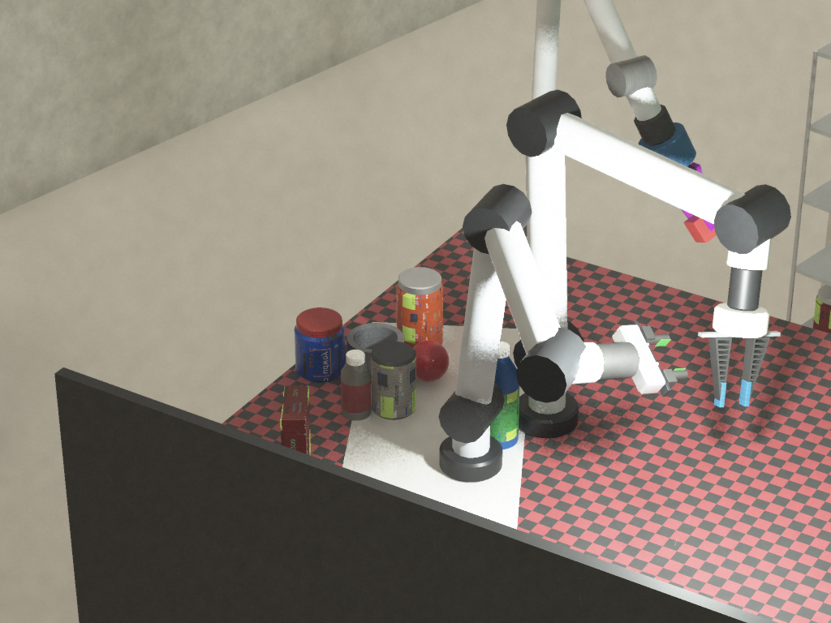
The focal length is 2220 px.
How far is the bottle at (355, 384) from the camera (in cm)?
380.6
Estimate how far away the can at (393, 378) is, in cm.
363.3
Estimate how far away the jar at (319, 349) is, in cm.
372.0
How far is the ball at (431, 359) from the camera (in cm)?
370.0
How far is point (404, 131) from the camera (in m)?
6.370
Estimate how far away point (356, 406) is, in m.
3.609
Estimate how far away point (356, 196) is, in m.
6.026
